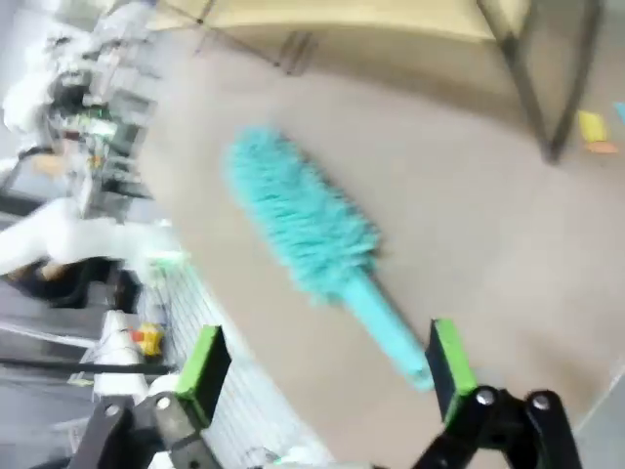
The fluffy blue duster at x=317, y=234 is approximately 10.5 centimeters in width.
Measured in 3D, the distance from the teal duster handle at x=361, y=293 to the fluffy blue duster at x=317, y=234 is 8.5 centimeters.
